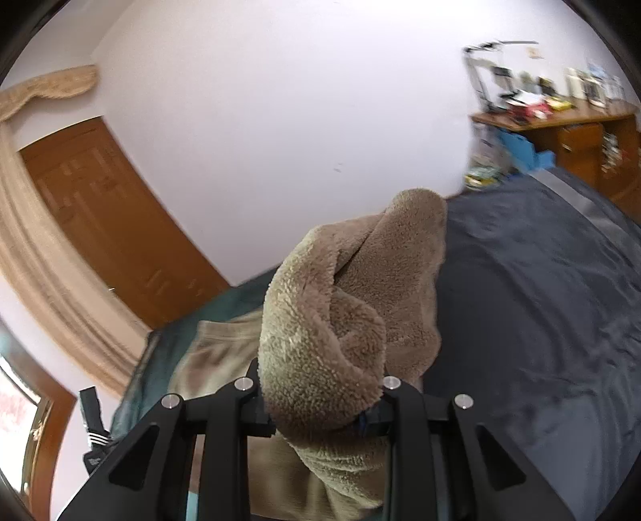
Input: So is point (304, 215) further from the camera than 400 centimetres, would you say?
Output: No.
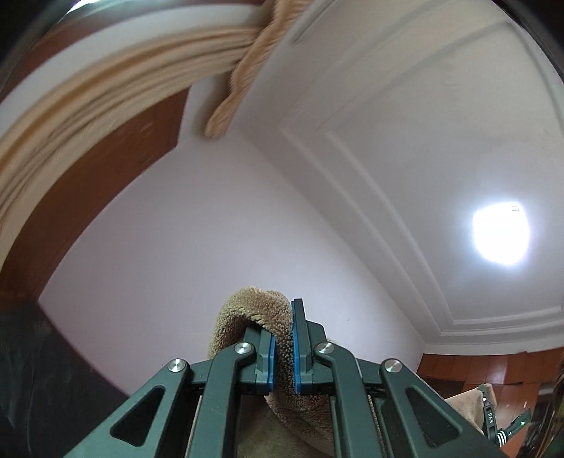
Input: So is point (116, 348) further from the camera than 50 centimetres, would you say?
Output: Yes.
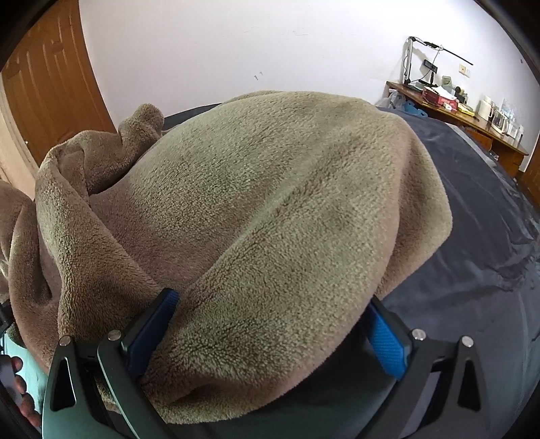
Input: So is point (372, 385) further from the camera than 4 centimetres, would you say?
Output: Yes.
